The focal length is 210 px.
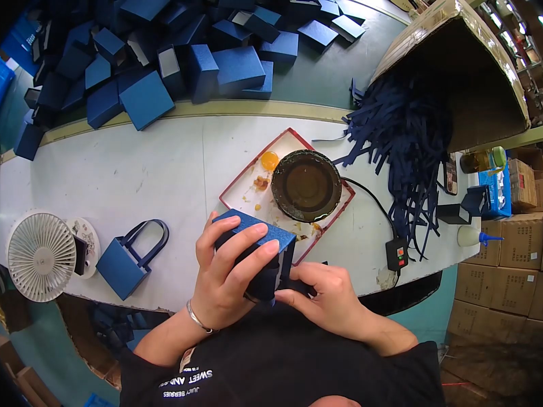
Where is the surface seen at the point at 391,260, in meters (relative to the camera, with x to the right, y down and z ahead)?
(0.281, 0.135, 0.422)

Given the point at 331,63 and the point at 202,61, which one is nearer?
the point at 202,61

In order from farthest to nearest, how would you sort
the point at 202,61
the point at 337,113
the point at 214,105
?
the point at 337,113
the point at 214,105
the point at 202,61

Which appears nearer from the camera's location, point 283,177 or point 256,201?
point 283,177

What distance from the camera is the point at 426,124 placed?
1.351 ft

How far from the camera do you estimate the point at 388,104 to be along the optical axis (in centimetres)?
40.4

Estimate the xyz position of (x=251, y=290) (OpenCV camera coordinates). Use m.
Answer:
(-0.026, 0.107, 0.245)

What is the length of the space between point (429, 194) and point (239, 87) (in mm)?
552

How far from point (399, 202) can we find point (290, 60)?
433 mm

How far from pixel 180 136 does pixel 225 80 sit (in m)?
0.141

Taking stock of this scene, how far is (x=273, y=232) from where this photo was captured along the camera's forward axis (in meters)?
0.216

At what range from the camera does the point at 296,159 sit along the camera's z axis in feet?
1.070

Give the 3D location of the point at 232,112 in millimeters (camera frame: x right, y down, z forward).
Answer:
(-80, -184, 391)

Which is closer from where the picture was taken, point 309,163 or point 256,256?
point 256,256

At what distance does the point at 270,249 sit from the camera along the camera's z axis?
188 mm

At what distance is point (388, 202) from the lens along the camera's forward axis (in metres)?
0.440

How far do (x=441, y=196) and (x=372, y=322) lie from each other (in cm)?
49.8

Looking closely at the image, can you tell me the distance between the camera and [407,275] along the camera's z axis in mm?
443

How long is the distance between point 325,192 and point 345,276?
14.8 cm

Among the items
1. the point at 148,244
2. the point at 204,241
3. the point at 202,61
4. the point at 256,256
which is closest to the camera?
the point at 256,256

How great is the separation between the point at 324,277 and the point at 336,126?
0.336 m

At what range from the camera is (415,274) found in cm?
44.9

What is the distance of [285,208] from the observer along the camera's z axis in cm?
31.8
